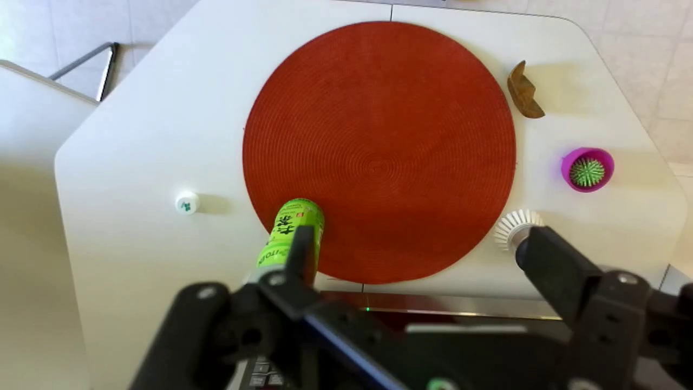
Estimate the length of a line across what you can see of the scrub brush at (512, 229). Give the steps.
Physical span ≈ 6.7 cm
Endpoints: (498, 244), (532, 211)
Apparent span = √((532 - 498)² + (244 - 211)²) = 47 px
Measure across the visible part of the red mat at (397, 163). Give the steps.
Physical span ≈ 37.3 cm
Endpoints: (275, 69), (487, 232)
Apparent span = √((487 - 275)² + (232 - 69)²) = 267 px
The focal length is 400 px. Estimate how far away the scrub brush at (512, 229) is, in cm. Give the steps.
Depth = focal length · physical span / apparent span = 400 · 6.7 / 47 = 57.0 cm
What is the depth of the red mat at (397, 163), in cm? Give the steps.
Depth = focal length · physical span / apparent span = 400 · 37.3 / 267 = 55.9 cm
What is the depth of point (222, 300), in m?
0.105
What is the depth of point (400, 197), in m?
0.566
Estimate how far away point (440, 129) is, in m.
0.533
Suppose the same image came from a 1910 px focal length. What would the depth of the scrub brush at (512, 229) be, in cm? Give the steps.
Depth = focal length · physical span / apparent span = 1910 · 6.7 / 47 = 272.3 cm
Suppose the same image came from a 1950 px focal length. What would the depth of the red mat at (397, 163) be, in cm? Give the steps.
Depth = focal length · physical span / apparent span = 1950 · 37.3 / 267 = 272.4 cm
